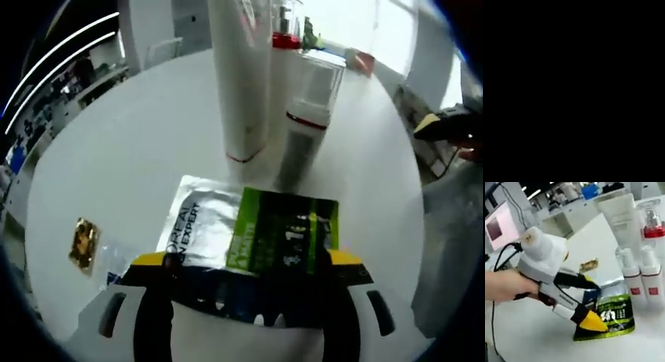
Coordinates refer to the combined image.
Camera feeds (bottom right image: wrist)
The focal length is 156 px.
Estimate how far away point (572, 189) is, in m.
4.338
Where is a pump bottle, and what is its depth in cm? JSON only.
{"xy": [656, 241], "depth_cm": 20.2}
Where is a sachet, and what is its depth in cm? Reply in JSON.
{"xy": [614, 314], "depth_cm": 27.9}
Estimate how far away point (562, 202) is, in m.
4.565
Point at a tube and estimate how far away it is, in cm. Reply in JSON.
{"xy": [620, 219], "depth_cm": 22.5}
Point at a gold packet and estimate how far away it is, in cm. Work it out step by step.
Position in the image: (588, 264)
Opposite edges: (579, 269), (598, 262)
Span in pixels = √((598 - 579)² + (269 - 262)²) = 20 px
True span ≈ 6.7 cm
Distance from the camera = focal length · true span / span in pixels = 156 · 6.7 / 20 = 52.3 cm
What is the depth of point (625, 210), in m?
0.213
